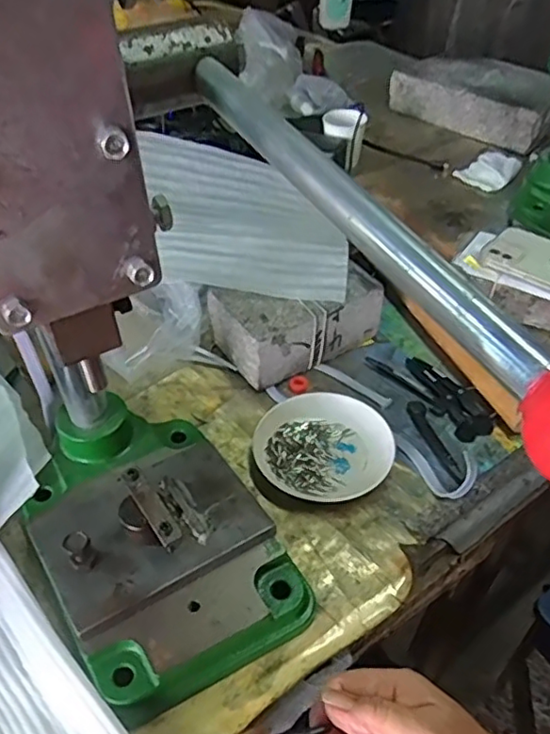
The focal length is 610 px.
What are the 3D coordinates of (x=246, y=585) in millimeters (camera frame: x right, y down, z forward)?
(-20, 152, 400)

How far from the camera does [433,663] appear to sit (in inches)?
34.22

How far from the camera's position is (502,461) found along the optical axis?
52.3 cm

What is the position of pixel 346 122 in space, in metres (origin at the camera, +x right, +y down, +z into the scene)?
(0.096, -0.319, 0.899)

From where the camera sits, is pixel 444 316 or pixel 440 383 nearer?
pixel 444 316

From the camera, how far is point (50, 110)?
0.233 metres

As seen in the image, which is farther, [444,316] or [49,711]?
[49,711]

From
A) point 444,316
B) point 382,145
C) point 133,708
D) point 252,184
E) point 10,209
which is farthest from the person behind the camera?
point 382,145

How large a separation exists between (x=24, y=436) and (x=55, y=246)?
0.298 m

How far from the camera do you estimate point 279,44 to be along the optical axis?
1059 millimetres

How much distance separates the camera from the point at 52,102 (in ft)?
0.760

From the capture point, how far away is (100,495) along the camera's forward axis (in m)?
0.444

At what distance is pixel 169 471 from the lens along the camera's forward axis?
458 mm

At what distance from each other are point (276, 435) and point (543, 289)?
31.3cm

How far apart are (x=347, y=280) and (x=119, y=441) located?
0.273 m

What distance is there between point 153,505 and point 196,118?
0.774 metres

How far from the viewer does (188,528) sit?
0.420 m

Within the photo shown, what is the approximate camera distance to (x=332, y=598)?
16.96 inches

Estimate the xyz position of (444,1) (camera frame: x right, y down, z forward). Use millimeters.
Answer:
(472, -988, 1898)

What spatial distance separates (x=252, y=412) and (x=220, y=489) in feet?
0.465

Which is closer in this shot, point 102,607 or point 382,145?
point 102,607

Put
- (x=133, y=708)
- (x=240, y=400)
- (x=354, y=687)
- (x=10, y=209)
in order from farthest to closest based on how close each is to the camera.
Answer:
1. (x=240, y=400)
2. (x=133, y=708)
3. (x=354, y=687)
4. (x=10, y=209)

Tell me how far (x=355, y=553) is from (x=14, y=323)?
0.307 metres
